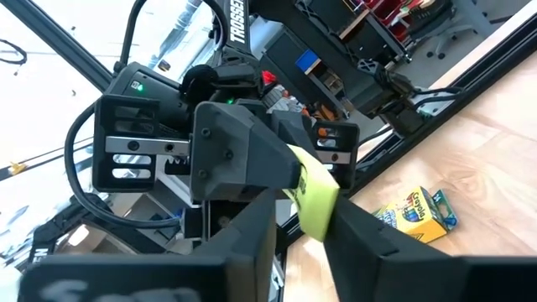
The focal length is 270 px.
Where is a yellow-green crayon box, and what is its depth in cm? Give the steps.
Pixel: (413, 214)
Endpoints: (405, 197), (430, 241)
Size in the image = √((430 − 405)² + (241 − 197)²) = 51 px
Actual size ≈ 6.4 cm
Distance from the camera = focal length × actual size / size in the image = 270 × 6.4 / 51 = 33.9 cm
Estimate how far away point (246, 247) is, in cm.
6.2
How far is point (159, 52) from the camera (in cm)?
379.8
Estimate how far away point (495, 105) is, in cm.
40.5
